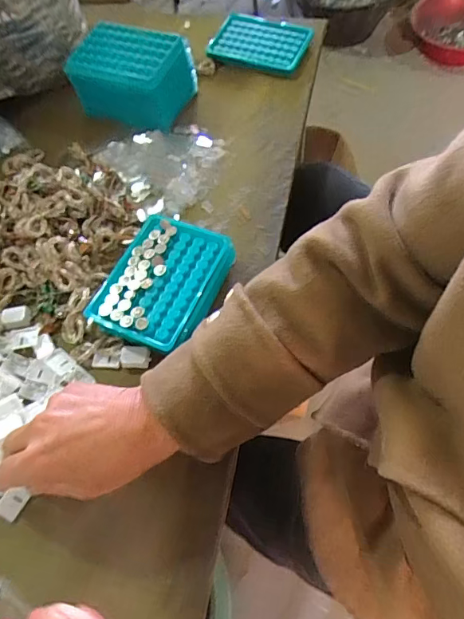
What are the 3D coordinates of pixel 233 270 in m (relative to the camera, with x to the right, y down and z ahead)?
(0.001, -0.042, 0.469)

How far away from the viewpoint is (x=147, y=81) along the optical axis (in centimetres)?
51.1

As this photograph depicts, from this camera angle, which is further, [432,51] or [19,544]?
[432,51]

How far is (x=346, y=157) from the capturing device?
118.6cm

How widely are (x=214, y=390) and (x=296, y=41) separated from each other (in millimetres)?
546

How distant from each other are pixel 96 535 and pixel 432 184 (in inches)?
14.04

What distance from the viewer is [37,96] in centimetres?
59.7

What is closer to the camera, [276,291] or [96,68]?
[276,291]

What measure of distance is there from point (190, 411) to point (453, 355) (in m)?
0.165

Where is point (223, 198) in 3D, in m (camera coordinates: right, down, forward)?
(-0.010, -0.128, 0.513)

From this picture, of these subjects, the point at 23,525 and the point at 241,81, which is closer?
the point at 23,525

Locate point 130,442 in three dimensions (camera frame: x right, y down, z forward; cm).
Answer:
(-6.9, 9.0, 30.2)

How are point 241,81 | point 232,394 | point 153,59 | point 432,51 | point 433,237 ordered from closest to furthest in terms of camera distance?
1. point 433,237
2. point 232,394
3. point 153,59
4. point 241,81
5. point 432,51

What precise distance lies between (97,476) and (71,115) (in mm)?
528

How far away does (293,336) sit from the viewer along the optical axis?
29.8 cm

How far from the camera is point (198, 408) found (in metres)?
0.299

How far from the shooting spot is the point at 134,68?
0.516 metres

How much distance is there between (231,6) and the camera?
2.020 metres

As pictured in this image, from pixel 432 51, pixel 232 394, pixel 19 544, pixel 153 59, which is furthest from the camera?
pixel 432 51

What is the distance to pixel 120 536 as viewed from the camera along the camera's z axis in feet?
1.189

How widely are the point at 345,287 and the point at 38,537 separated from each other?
313 millimetres

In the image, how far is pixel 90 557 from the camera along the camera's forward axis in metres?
0.355

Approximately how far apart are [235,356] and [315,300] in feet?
0.213
